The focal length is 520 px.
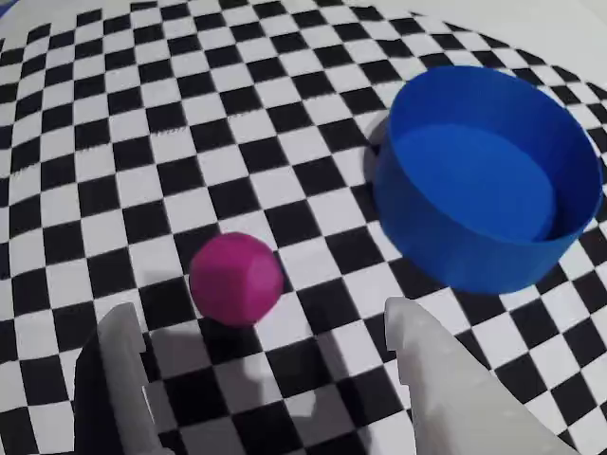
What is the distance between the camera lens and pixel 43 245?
7.65 inches

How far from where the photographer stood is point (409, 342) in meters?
0.10

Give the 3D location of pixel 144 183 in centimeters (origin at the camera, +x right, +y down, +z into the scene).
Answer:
(-8.9, -1.8, 22.1)

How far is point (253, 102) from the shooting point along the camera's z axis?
0.26m

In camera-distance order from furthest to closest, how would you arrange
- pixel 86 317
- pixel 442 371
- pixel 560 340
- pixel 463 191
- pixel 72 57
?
pixel 72 57 → pixel 463 191 → pixel 560 340 → pixel 86 317 → pixel 442 371

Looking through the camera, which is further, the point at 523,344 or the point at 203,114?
the point at 203,114

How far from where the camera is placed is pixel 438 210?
0.18 m

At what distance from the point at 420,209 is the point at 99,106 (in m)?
0.18

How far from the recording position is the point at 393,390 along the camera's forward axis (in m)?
0.18

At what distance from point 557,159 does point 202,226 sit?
0.17m

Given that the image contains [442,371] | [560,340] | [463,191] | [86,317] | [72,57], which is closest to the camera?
[442,371]

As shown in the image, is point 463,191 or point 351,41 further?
point 351,41

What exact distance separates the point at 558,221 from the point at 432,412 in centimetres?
18.4

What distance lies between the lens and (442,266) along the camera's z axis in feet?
0.67

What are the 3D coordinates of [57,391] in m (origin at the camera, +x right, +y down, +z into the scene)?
(-0.110, 0.065, 0.162)

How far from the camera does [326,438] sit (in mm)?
171

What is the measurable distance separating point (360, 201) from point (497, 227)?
0.07 metres

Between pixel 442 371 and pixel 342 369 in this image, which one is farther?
pixel 342 369

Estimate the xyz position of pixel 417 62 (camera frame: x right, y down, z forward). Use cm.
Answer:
(4.5, -9.6, 29.4)

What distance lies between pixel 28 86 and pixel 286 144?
0.555 ft

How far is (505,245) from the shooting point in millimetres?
181

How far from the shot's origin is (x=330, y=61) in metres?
0.28

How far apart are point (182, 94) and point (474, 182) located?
0.16 metres
